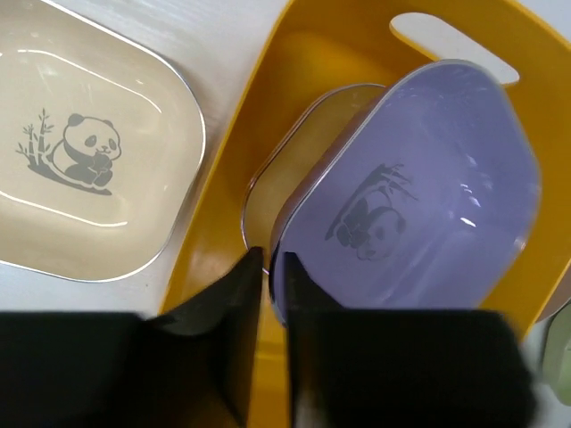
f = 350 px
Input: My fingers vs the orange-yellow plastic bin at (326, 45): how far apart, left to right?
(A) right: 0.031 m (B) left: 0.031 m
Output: A
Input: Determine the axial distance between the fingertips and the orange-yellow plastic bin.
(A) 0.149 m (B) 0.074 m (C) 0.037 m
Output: A
